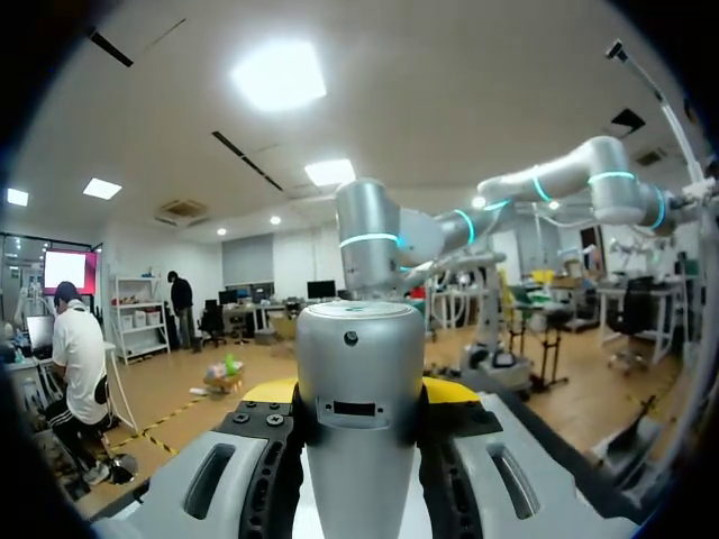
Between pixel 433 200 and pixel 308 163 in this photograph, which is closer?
pixel 308 163

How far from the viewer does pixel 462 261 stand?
1740 mm

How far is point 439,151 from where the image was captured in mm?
2598

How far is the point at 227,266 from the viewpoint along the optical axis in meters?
5.113

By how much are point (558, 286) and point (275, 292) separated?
5644 mm

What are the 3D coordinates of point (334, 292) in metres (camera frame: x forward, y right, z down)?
(4.767, -0.625, 0.288)

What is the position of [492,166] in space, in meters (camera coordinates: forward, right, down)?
(2.880, 1.881, -1.651)

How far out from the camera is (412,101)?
5.570 ft

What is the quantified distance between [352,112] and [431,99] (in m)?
0.756

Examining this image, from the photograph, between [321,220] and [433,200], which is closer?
[433,200]

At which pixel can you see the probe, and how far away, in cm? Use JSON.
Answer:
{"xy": [360, 382], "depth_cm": 7.1}

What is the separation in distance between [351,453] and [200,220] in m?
5.181

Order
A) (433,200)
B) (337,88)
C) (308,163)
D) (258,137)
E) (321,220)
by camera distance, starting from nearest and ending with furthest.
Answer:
(337,88), (258,137), (308,163), (433,200), (321,220)

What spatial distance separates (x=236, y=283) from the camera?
508.1cm

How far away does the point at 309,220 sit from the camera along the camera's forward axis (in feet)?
15.862

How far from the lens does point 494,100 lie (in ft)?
4.933

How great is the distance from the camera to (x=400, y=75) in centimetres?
136.8

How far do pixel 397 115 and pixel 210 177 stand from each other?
2469 mm
